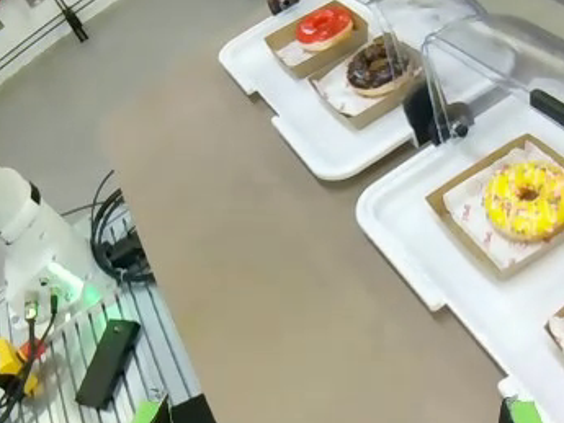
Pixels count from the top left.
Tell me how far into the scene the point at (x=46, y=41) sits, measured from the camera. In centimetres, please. 398.2 cm.
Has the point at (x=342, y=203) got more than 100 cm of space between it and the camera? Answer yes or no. No.
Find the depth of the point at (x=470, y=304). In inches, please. 21.6 in.
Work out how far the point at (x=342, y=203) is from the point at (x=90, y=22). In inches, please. 152.8 in.
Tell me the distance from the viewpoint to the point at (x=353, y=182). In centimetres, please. 72.1 cm.
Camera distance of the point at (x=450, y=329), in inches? 21.4 in.
